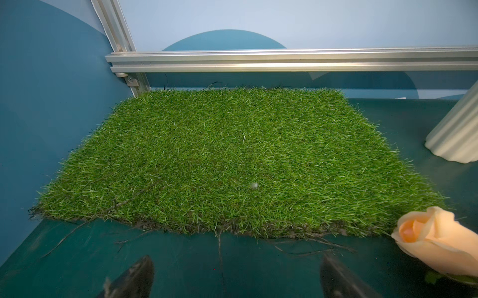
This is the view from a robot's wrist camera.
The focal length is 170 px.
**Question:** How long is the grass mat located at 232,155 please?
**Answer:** The real-world length of the grass mat located at 232,155 comes to approximately 48.1 centimetres.

